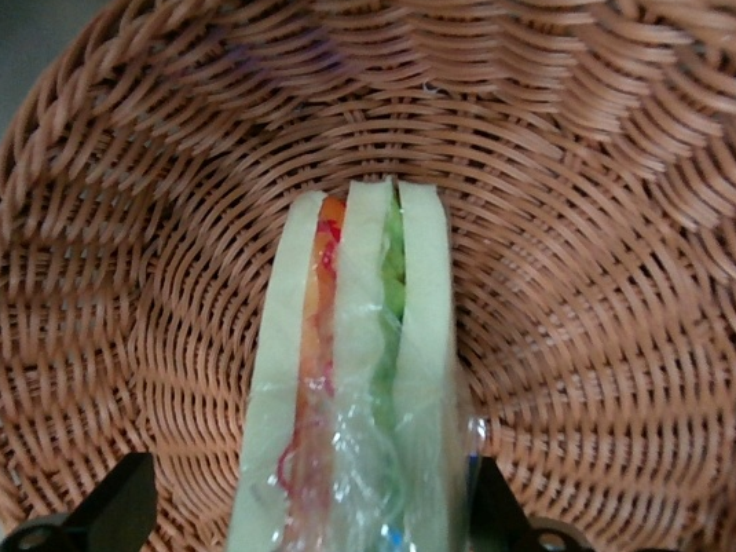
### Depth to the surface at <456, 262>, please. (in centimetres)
About 18.6 centimetres.

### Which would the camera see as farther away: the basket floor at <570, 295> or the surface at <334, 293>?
The basket floor at <570, 295>.

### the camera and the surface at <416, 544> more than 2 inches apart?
Yes.

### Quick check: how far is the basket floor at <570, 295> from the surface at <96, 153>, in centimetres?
About 15.6 centimetres.

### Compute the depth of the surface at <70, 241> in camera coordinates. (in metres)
About 0.177 metres.

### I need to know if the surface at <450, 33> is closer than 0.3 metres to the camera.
Yes.

